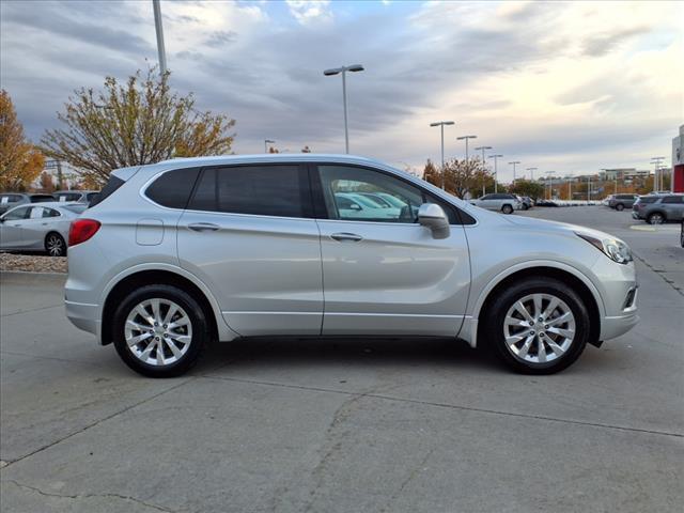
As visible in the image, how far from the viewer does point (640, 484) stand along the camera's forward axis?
291cm

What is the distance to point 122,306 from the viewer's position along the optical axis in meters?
4.70

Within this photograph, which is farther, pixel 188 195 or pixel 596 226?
pixel 596 226

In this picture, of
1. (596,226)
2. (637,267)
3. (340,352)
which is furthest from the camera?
(596,226)

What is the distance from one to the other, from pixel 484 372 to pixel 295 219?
6.58 feet

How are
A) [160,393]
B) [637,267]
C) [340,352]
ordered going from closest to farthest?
[160,393] < [340,352] < [637,267]

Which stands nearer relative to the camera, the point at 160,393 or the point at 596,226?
the point at 160,393

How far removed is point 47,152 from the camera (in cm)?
1279

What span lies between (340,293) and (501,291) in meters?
1.31

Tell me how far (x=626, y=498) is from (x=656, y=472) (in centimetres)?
36

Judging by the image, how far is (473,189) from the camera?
7125 centimetres

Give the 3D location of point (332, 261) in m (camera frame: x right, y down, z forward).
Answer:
(-0.07, 0.04, 4.57)

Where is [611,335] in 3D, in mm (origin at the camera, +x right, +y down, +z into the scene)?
(2171, 632, 4574)

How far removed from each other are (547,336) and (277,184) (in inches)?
99.4

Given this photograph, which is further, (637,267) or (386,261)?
(637,267)

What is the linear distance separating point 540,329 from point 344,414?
1748 millimetres

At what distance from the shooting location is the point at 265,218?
4.69 meters

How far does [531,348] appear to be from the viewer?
4.59 meters

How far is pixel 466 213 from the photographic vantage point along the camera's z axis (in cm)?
463

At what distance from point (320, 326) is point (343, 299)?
1.02 feet

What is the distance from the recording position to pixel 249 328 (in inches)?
186

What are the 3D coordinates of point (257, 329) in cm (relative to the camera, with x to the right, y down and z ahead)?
(-71, 61, 473)

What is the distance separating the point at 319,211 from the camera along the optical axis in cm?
468
